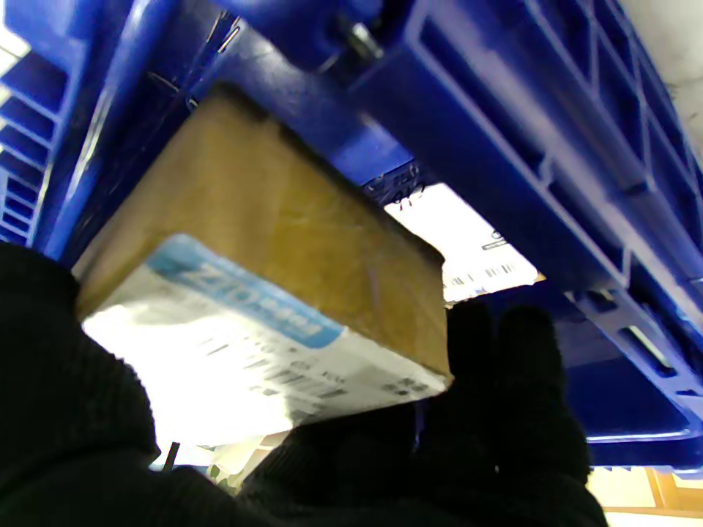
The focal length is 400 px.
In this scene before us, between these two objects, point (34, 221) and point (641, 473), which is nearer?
point (34, 221)

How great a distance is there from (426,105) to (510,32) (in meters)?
0.027

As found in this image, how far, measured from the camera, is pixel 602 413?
0.217m

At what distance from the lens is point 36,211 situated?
0.104 meters

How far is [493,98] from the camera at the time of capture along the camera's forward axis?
6.5 cm

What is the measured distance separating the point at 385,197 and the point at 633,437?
0.184m

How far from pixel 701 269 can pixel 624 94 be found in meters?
0.052

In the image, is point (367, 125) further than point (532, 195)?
Yes

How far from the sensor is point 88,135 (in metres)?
0.095

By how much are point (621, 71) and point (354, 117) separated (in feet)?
0.480

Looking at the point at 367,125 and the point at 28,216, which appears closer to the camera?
the point at 28,216

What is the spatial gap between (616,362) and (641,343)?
14.3cm

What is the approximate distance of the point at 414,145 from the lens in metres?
0.067

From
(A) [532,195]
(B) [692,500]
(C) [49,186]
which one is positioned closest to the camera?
(A) [532,195]

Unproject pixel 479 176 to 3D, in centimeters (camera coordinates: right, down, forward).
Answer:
(2.2, -1.5, 6.9)

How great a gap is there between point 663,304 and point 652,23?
138mm

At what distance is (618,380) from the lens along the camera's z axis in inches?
8.61

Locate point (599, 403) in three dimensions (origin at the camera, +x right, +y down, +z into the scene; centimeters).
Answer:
(13.9, 7.9, 22.0)

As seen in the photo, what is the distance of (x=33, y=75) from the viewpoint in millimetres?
74

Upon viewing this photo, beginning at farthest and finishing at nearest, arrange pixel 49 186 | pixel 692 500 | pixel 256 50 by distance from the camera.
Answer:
pixel 692 500 > pixel 256 50 > pixel 49 186

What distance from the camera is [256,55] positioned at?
20.6cm

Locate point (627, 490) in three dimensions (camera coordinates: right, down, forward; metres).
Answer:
(0.341, 0.280, 0.477)

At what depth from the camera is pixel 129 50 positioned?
77mm
